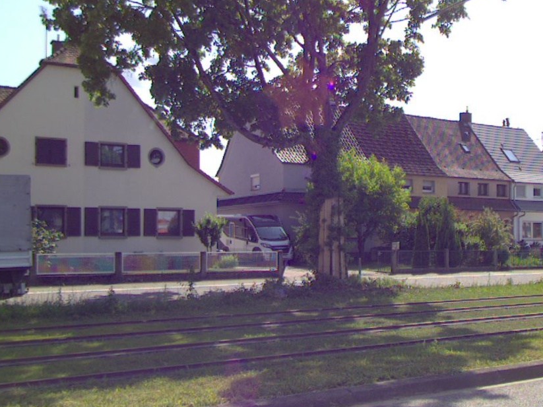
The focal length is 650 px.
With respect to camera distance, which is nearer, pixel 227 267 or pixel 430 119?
pixel 227 267

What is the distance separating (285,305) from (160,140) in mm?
17993

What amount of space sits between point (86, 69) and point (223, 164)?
91.9 feet

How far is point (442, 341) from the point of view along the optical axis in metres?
8.68

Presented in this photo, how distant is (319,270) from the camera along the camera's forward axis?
18.0 m

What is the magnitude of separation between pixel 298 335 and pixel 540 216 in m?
43.8

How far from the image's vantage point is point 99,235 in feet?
93.9

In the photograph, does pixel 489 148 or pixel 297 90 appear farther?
pixel 489 148

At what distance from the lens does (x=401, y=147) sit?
4449 cm

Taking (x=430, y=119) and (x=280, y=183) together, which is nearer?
(x=280, y=183)

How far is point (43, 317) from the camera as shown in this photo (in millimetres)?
11931

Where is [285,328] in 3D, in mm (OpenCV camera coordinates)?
(229, 1930, 10395)

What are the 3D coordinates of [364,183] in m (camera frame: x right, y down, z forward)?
(4.98, -1.03, 34.43)

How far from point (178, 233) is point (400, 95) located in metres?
14.2

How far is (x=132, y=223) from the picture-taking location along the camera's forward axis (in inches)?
1150

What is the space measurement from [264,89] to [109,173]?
11.7m

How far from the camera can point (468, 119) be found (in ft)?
168

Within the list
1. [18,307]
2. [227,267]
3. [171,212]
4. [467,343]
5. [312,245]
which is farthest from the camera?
[171,212]

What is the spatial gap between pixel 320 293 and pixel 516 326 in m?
5.94

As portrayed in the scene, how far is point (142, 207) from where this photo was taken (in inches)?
1166

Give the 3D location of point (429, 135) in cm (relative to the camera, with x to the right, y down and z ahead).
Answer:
(1165, -477, 4743)

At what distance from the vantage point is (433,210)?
33553 millimetres

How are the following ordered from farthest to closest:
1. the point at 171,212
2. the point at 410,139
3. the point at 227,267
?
the point at 410,139 > the point at 171,212 > the point at 227,267
